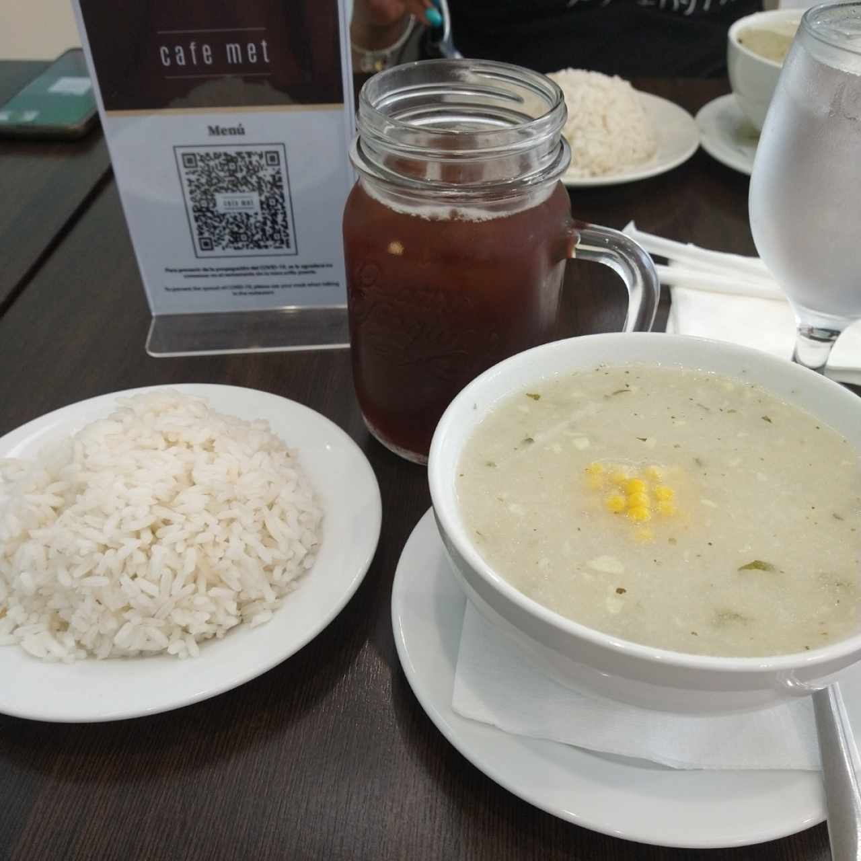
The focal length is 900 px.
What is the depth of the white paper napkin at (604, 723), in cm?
23.6
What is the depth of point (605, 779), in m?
0.225
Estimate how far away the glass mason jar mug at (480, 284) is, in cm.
30.7
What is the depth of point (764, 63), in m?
0.515
